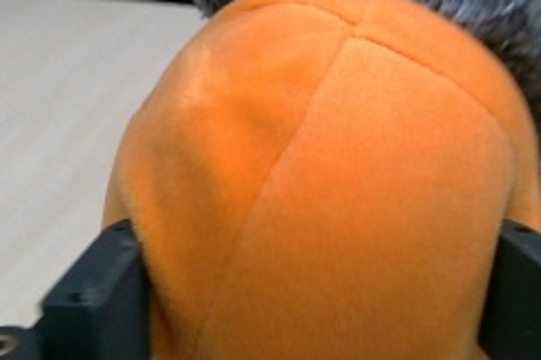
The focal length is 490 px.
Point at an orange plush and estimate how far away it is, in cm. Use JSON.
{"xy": [325, 173], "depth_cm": 7.2}
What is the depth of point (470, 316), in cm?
8.2
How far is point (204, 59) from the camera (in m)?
0.084
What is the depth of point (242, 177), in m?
0.074
